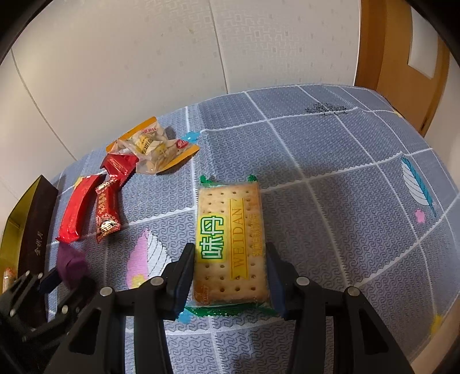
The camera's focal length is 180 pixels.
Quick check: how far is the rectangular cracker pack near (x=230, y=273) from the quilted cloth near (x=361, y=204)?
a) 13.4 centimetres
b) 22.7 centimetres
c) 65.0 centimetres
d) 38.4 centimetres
a
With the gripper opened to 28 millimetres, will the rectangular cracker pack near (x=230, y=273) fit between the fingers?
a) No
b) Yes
a
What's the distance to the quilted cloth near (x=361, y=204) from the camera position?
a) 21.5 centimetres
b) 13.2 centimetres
b
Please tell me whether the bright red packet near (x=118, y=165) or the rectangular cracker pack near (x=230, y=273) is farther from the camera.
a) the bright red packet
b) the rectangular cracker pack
a
